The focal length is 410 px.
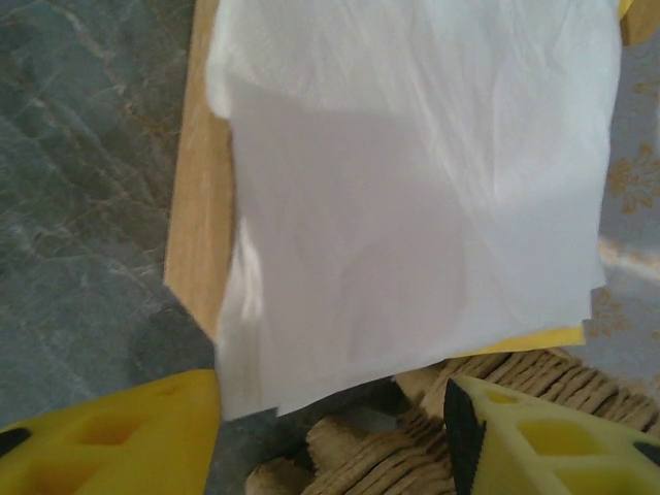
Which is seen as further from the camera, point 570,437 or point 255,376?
point 255,376

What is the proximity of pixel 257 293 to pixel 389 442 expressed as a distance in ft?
0.456

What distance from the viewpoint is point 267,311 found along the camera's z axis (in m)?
0.096

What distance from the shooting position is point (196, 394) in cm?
8.3

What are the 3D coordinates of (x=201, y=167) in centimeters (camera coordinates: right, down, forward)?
(-3.5, -2.3, 11.4)

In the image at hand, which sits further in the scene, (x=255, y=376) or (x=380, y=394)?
(x=380, y=394)

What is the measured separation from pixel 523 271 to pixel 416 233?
0.231 feet

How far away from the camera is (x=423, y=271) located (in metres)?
0.144

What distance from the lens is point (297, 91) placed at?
0.363 feet

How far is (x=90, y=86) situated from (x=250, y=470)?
19.2 cm

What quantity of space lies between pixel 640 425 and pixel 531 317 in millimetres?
68

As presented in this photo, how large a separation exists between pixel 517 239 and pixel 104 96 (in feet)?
0.549

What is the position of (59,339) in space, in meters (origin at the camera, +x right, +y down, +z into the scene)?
(-0.087, 0.030, 0.131)

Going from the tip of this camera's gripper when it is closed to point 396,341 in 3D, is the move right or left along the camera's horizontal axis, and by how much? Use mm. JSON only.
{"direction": "right", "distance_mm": 22}

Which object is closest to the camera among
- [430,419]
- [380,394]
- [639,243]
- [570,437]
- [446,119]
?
[570,437]

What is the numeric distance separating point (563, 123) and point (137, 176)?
181mm

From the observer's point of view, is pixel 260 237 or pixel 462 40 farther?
pixel 462 40

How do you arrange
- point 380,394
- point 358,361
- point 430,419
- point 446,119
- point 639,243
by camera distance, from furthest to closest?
point 639,243, point 380,394, point 430,419, point 446,119, point 358,361

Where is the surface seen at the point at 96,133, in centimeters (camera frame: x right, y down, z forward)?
(-6.7, -3.4, 11.8)

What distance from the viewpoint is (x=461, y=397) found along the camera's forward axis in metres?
0.082

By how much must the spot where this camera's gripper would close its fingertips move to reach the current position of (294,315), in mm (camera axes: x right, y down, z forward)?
(-9, -17, 12)

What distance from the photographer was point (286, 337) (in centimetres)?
10.3

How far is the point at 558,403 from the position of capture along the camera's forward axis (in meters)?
0.195

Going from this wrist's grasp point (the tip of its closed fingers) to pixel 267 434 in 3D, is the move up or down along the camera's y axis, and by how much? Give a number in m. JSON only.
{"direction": "down", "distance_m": 0.062}

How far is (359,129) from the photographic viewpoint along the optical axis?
0.414 feet

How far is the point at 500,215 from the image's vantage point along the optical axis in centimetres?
17.5

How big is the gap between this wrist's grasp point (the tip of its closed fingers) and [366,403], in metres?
0.176
